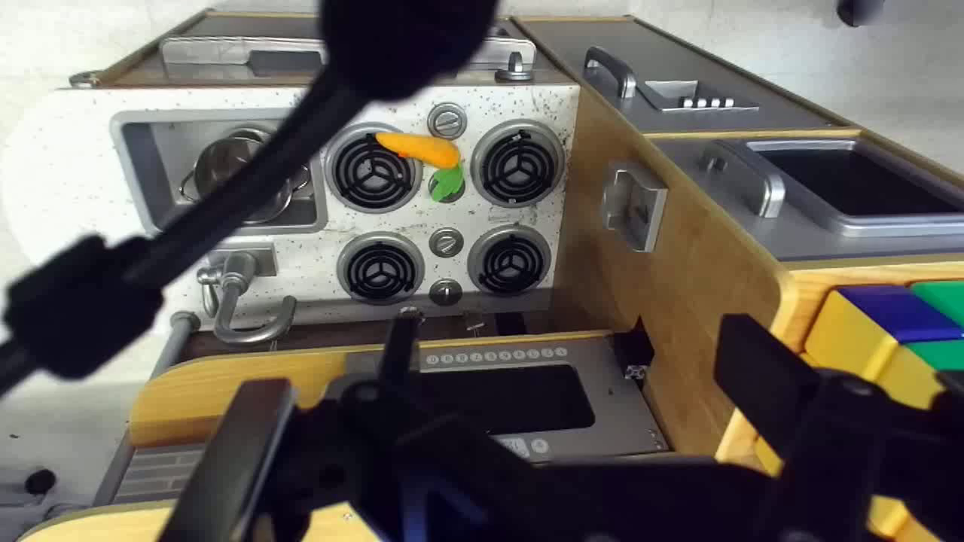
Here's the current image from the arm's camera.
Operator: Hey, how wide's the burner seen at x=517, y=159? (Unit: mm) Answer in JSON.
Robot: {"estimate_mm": 122}
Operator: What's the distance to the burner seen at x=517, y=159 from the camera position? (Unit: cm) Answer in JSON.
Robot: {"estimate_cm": 75.6}
